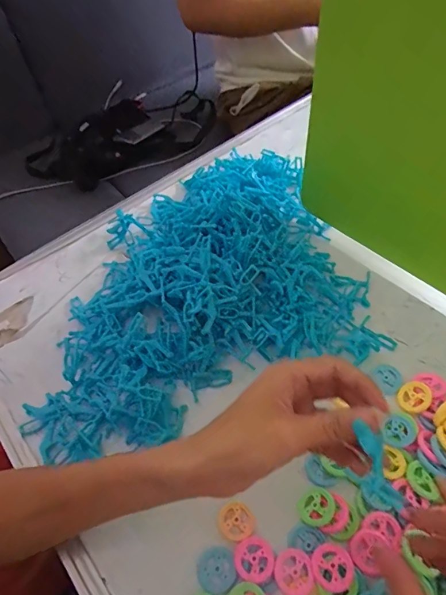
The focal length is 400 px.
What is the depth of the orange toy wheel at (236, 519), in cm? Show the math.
Opposite edges: (236, 501), (236, 543)
Physical size ≈ 3.4 cm
Apparent size = 543 - 501 = 42 px
Depth = focal length × physical size / apparent size = 400 × 3.4 / 42 = 32.4 cm
